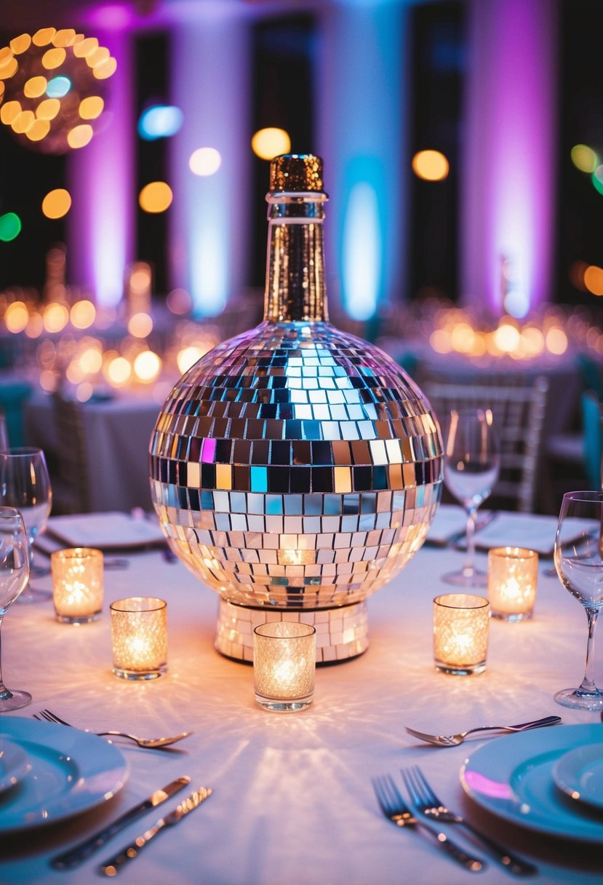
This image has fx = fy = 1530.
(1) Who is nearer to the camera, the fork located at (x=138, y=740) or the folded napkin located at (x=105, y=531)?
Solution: the fork
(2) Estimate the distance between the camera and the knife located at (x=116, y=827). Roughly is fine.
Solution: 1.1m
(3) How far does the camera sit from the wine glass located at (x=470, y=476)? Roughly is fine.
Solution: 1.8m
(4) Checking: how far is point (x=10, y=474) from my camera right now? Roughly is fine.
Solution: 1.6m
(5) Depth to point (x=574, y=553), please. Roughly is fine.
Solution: 1.3m
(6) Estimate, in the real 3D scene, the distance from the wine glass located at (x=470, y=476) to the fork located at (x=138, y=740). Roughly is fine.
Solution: 0.7m
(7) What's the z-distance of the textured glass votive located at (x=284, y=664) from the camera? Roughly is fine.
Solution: 1.3m
